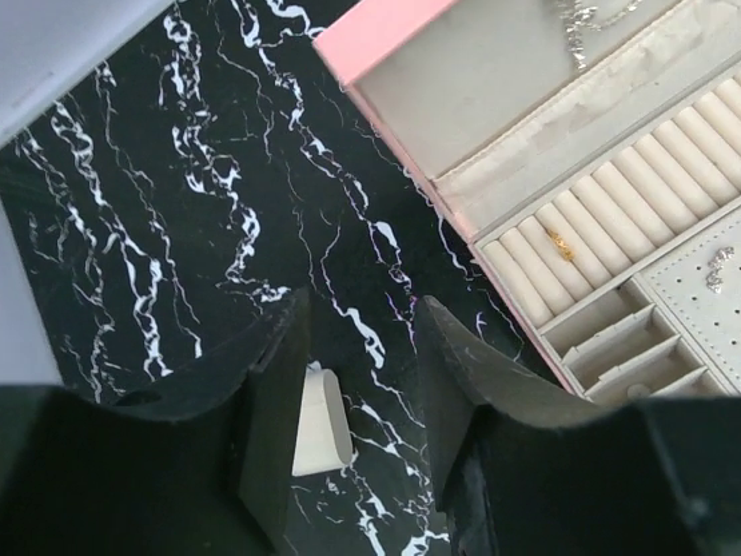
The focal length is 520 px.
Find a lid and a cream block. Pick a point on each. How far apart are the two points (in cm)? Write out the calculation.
Lid: pixel (453, 48), depth ≈ 21.0 cm
Cream block: pixel (652, 151), depth ≈ 30.6 cm
Difference across the image ≈ 13.6 cm
Depth difference = 30.6 − 21.0 = 9.6 cm
Straight-line distance = √(difference across the image² + depth difference²) = √(13.6² + 9.6²) = 16.6 cm
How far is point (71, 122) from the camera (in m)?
0.555
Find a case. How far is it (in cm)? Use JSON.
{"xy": [616, 195], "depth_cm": 30.8}
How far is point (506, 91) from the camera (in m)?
0.252
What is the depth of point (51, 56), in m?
0.552
